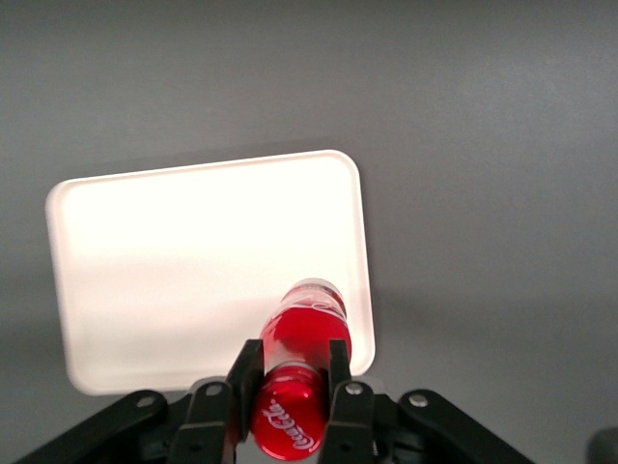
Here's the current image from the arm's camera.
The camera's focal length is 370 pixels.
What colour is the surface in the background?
Plain grey
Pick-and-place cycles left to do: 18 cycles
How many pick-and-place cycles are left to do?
There are 18 cycles left to do.
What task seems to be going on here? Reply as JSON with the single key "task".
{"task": "moving a bottle onto or off a tray"}
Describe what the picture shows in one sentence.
A black gripper holds a red Coca-Cola bottle over a white rectangular tray on a plain grey surface.
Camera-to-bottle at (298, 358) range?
roughly 155 mm
